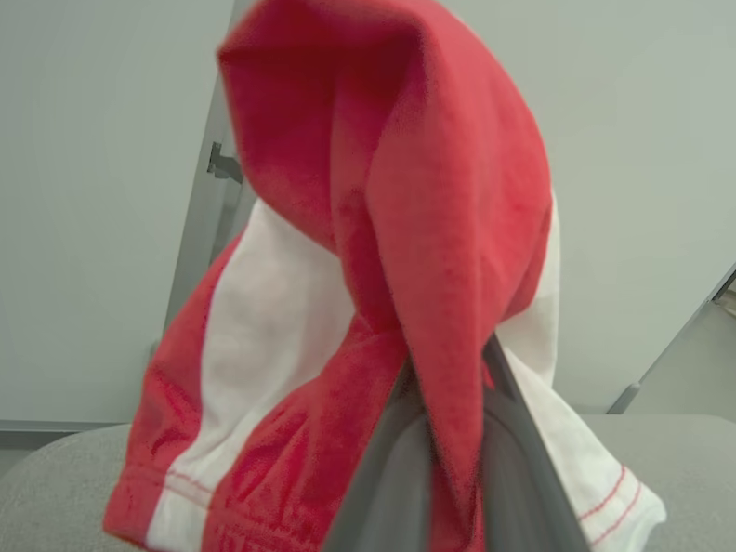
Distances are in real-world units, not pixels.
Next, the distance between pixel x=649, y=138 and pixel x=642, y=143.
Roughly 13 mm
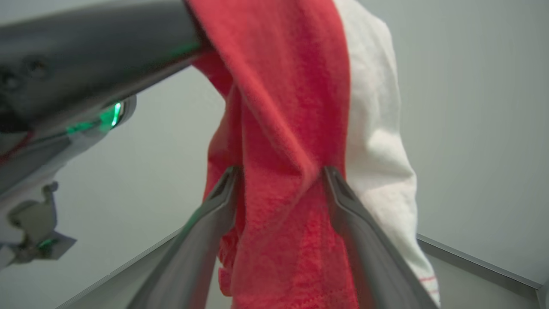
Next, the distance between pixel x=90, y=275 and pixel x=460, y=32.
Roughly 1017 mm
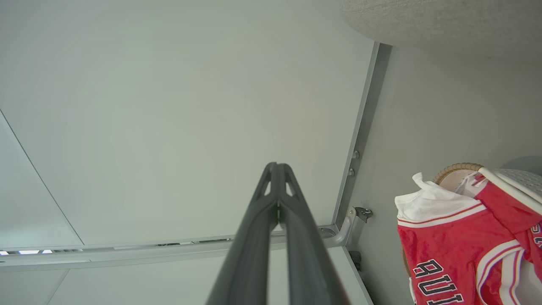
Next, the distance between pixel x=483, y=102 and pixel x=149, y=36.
Roughly 813 mm
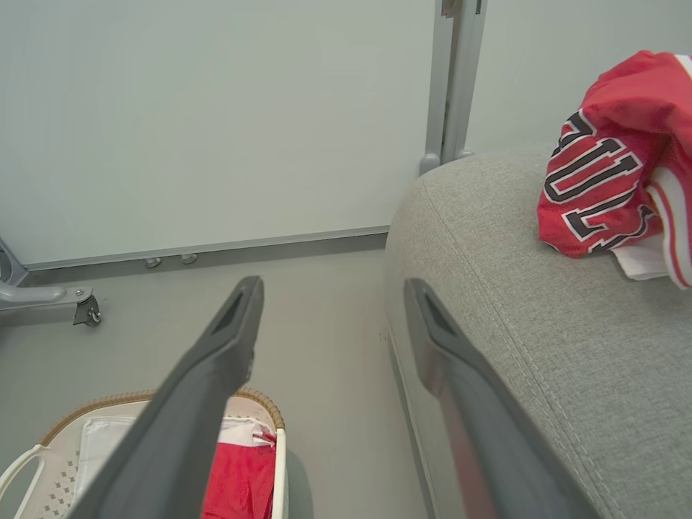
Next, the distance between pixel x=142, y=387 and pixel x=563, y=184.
Roughly 670 mm
